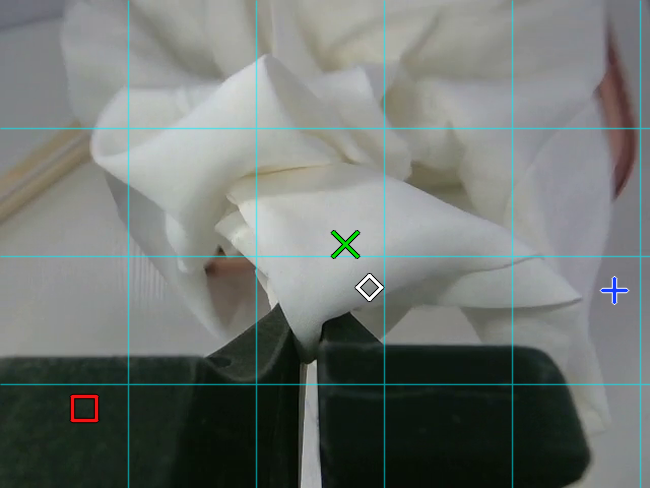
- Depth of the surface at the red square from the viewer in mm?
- 32mm
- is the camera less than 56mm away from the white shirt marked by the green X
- no
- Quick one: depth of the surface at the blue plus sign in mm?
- 362mm
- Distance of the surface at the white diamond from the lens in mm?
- 109mm
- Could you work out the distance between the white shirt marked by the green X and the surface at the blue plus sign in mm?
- 359mm
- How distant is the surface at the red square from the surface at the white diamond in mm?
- 83mm
